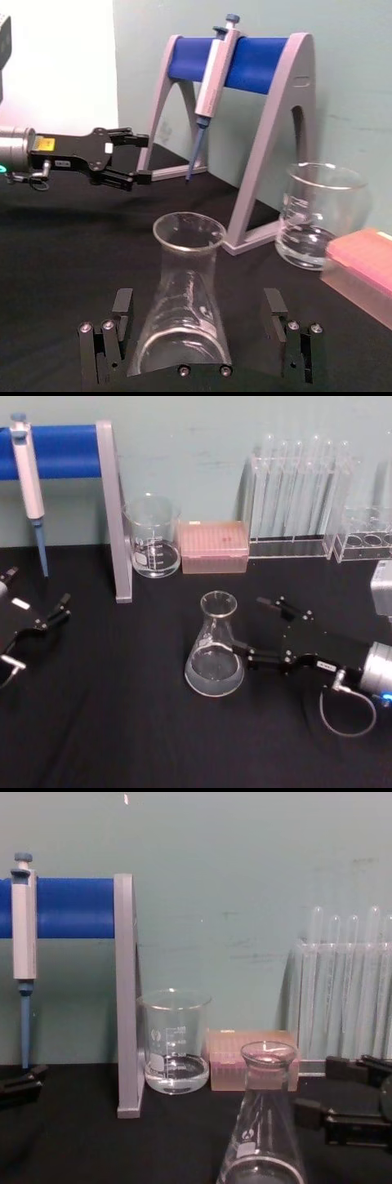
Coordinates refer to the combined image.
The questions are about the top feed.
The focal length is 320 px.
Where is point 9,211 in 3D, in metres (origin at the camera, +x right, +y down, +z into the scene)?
(-0.296, 0.025, 0.498)

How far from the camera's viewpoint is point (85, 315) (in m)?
0.32

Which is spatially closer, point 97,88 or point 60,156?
point 60,156

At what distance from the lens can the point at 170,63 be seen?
57.1cm

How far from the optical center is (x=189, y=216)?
21.7 cm

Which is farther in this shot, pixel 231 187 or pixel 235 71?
pixel 231 187

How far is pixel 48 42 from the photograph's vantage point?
0.93 meters

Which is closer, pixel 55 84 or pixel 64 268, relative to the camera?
pixel 64 268

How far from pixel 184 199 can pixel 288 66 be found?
0.963ft

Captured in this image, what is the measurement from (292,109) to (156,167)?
1.272 feet

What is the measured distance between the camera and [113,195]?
1.889 ft

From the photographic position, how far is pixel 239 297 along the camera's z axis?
361 mm

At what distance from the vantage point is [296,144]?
446mm

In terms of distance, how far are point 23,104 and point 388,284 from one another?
40.67 inches

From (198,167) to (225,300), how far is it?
1.316 ft

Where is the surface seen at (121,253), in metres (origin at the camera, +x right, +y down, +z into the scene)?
(-0.097, 0.076, 0.419)

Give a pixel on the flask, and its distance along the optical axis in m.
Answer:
(184, 309), 0.205 m

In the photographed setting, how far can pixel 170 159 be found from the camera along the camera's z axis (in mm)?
788
